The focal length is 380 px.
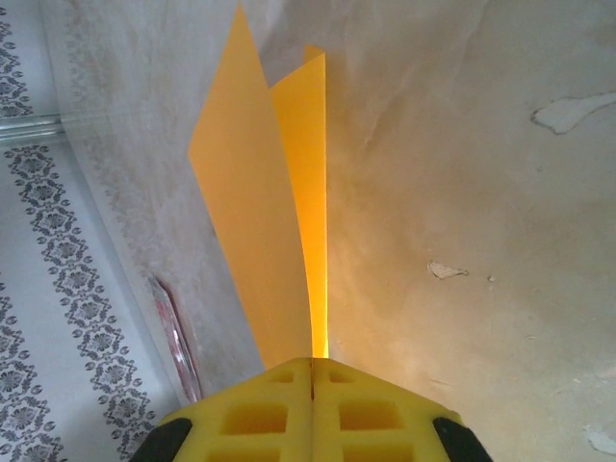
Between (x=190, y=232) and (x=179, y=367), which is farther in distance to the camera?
(x=179, y=367)

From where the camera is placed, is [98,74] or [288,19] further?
[98,74]

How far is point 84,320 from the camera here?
0.65 meters

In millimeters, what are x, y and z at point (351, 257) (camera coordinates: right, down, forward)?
(17, 8, 145)

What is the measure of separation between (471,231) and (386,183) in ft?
0.10

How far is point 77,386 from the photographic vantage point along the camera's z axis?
23.99 inches

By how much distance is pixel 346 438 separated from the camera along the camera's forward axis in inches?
2.31

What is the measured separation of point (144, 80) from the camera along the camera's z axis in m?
0.27

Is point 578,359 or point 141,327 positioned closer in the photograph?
point 578,359

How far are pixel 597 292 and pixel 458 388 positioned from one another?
0.06 meters

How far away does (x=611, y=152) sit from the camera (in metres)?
0.07

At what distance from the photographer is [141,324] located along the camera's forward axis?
0.68 m

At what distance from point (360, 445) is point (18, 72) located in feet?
2.51

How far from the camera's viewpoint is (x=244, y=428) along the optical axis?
0.07 metres

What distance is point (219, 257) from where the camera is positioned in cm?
25.8

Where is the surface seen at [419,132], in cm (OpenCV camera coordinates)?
(3.1, -2.8, 10.4)

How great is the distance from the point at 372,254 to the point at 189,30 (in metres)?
0.15

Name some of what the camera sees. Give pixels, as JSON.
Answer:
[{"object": "paper", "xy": [274, 213]}]
